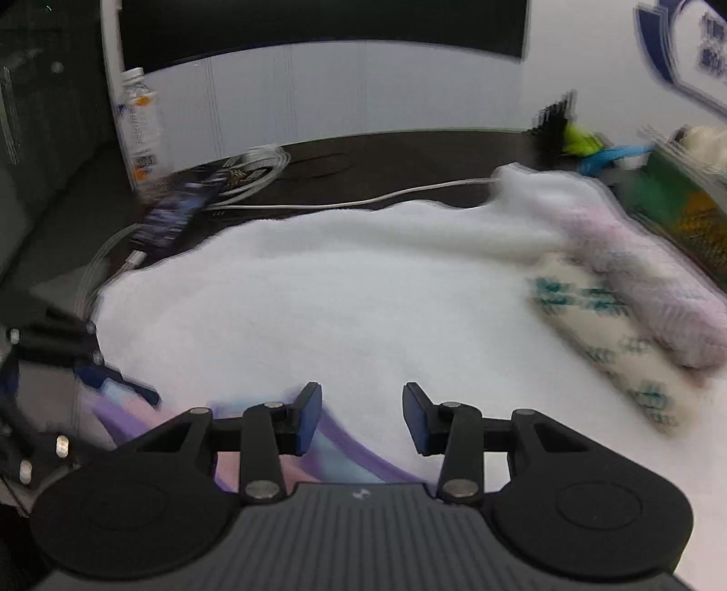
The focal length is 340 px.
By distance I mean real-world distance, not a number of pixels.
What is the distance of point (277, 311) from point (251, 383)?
6.8cm

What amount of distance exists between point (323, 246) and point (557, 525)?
0.299 meters

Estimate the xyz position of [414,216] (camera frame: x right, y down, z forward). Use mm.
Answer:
(51, -90, 324)

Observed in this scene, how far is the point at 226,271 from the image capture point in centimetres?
29.6

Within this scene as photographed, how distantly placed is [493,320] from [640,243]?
13.5 centimetres

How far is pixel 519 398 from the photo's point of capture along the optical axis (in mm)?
205

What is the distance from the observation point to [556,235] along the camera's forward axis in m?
0.293

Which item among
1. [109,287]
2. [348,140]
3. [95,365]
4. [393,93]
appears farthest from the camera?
[393,93]

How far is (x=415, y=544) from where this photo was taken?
1.70 inches

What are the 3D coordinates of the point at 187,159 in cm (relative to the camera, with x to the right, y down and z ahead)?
(-95.1, -80.3, 153.2)

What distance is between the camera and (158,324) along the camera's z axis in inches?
9.92

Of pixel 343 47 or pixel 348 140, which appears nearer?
pixel 348 140

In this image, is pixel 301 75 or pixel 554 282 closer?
pixel 554 282

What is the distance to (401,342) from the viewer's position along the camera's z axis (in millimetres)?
241

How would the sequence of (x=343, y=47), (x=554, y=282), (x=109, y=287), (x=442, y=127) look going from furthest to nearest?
(x=442, y=127), (x=343, y=47), (x=109, y=287), (x=554, y=282)

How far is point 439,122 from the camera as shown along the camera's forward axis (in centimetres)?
191.4

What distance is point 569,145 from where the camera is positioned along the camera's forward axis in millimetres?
572

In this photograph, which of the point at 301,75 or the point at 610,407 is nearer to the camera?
the point at 610,407

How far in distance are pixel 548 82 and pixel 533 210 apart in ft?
8.071

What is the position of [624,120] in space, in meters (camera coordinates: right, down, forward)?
(1.869, -1.337, 1.588)

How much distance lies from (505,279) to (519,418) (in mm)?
230

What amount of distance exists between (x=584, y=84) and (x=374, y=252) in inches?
103.11

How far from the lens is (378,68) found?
155.1 cm
